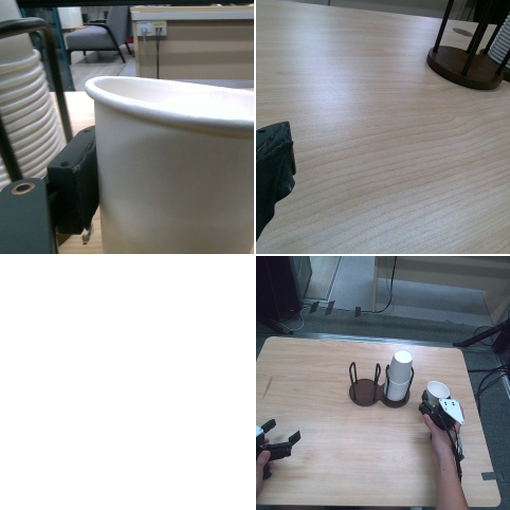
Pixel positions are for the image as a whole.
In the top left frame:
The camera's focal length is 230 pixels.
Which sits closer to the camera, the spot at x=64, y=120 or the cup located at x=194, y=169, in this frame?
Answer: the cup located at x=194, y=169
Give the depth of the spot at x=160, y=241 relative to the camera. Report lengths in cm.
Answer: 6.6 cm
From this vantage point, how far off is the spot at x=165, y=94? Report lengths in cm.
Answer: 12.2 cm
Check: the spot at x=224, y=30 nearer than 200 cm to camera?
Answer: yes
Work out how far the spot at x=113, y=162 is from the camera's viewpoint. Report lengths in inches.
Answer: 2.6 in
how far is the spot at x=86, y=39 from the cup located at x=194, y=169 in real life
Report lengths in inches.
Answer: 131.4 in
